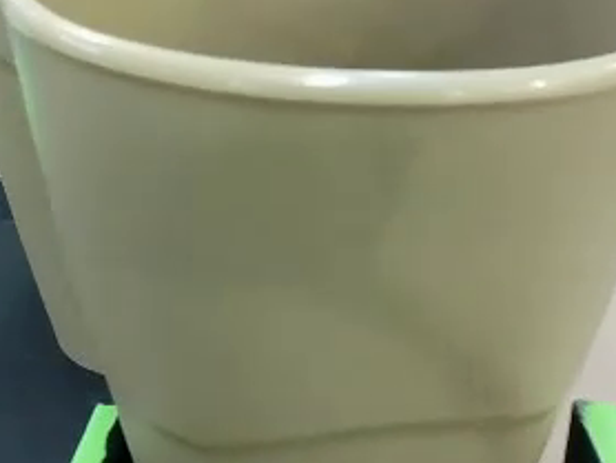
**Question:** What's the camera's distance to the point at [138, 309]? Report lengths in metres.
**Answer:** Around 0.083 metres.

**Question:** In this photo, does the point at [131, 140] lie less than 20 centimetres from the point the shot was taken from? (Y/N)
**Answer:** Y.

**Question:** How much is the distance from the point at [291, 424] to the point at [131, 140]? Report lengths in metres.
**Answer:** Around 0.036 metres.

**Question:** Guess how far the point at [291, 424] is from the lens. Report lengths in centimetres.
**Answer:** Around 8.6 centimetres.

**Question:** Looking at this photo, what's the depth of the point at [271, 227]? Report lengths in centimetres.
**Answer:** Around 6.9 centimetres.

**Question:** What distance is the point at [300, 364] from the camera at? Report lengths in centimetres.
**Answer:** Around 7.9 centimetres.

